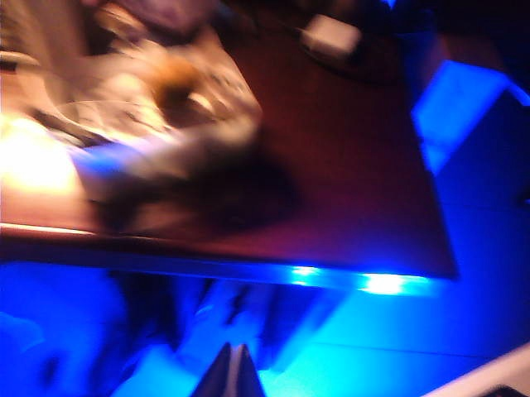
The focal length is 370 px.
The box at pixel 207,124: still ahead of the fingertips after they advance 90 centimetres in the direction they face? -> No.
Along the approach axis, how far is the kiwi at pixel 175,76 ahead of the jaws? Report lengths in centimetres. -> ~38.4 centimetres.
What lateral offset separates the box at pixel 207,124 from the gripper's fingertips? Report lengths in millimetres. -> Left by 69 millimetres.
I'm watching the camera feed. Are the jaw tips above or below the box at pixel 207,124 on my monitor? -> Below.
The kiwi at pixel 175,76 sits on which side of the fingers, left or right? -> Left.
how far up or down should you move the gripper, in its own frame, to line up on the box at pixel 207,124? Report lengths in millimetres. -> Down by 55 millimetres.
